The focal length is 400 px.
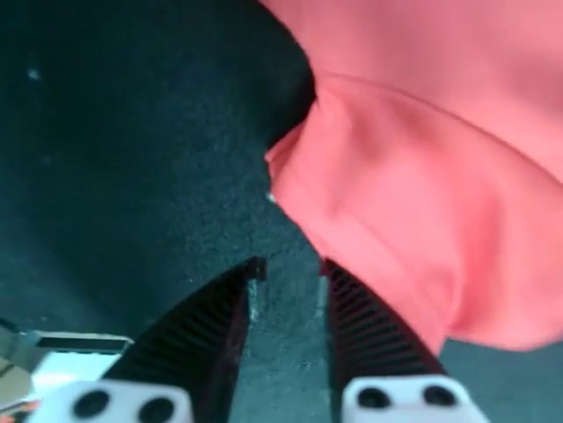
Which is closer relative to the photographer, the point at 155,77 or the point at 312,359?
the point at 155,77

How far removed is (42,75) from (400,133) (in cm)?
12.8

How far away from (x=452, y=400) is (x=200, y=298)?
0.208ft

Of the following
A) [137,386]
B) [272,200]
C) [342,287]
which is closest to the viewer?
[137,386]

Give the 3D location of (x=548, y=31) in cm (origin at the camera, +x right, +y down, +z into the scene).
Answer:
(7.9, -5.1, 11.6)

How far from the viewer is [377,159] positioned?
0.440 feet

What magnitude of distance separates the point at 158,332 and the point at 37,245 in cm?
13.4

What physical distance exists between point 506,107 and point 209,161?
4.12 inches

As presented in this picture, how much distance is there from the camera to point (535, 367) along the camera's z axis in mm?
199

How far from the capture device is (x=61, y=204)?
0.580 ft

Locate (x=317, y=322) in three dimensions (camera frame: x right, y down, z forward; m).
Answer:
(0.020, 0.058, 0.200)

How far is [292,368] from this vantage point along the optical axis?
0.224 metres

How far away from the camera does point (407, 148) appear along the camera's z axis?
13.4 cm

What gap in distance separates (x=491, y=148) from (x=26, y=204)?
0.191 metres

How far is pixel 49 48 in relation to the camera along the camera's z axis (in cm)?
13.8

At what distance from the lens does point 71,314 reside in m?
0.222

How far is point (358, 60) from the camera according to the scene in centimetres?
12.7

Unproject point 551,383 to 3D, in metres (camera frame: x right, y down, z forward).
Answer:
(0.142, 0.092, 0.205)

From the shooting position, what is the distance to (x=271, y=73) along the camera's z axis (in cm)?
13.4

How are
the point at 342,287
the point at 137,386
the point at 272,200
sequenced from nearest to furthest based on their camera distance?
the point at 137,386 → the point at 342,287 → the point at 272,200

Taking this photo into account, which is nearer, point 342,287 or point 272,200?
point 342,287

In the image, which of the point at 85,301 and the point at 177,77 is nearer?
the point at 177,77

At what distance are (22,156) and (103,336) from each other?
0.115 m
